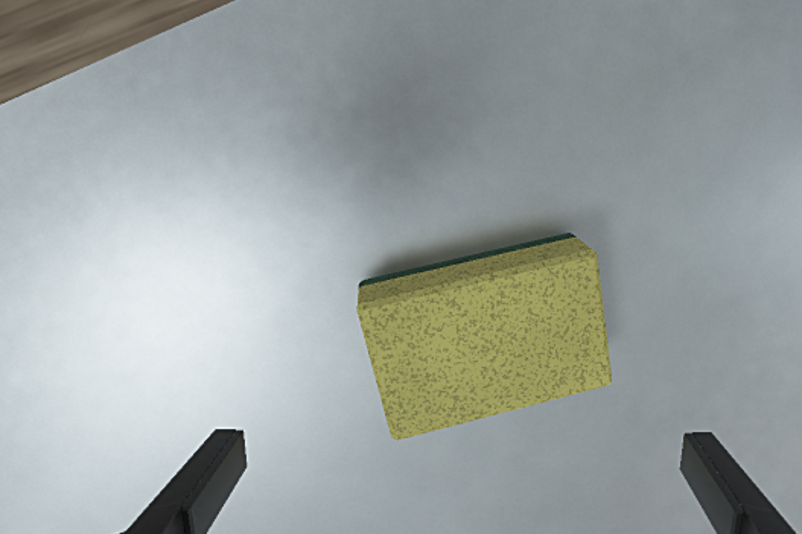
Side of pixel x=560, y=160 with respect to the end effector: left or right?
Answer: Should be right.
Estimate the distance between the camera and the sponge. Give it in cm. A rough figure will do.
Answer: Roughly 21 cm.
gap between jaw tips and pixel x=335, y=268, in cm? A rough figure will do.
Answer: About 11 cm.
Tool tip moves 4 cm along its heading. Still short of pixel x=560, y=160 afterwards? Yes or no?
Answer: Yes.
